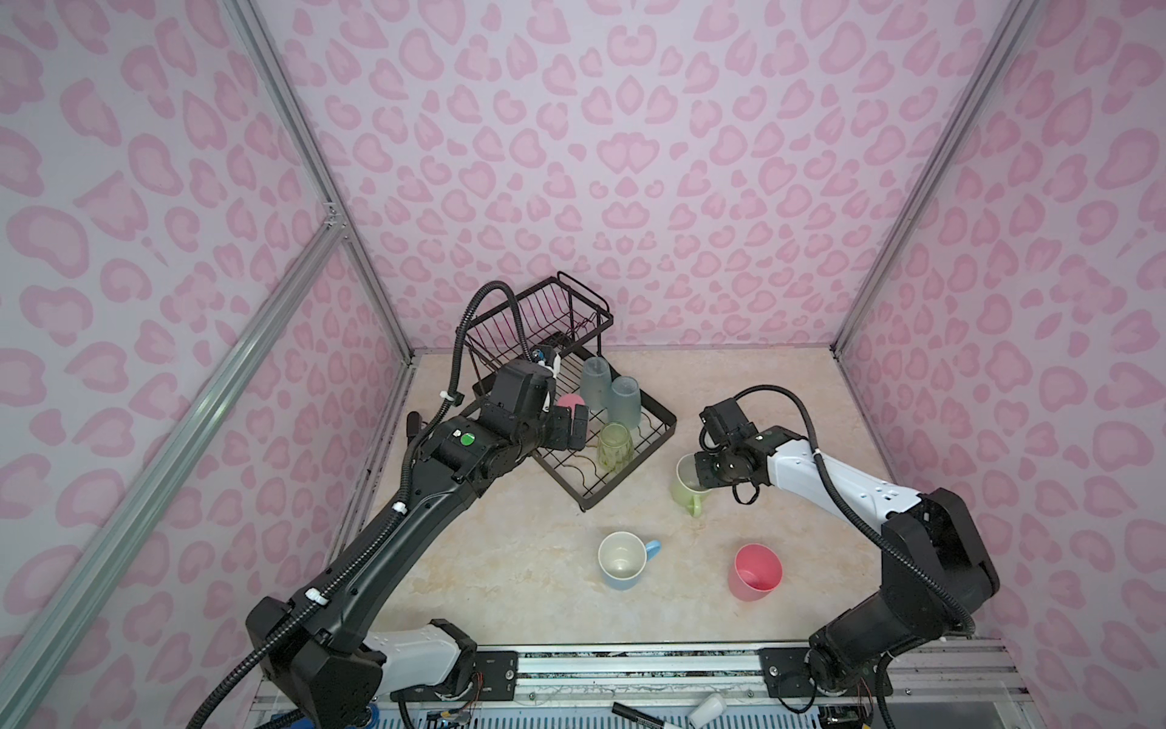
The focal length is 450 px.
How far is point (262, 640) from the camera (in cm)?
38.6
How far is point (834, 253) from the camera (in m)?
1.047
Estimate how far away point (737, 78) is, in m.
0.799
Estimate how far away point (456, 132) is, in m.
0.853
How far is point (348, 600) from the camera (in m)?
0.402
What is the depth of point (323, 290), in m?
0.929
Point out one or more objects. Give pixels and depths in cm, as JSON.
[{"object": "blue mug white inside", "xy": [623, 556], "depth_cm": 85.6}, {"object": "green transparent cup", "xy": [616, 443], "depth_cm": 91.9}, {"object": "pink cup", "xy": [756, 571], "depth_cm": 84.8}]
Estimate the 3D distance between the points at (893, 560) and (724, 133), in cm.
77.2
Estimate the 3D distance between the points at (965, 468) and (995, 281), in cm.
34.5
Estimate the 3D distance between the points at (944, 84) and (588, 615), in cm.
112.3
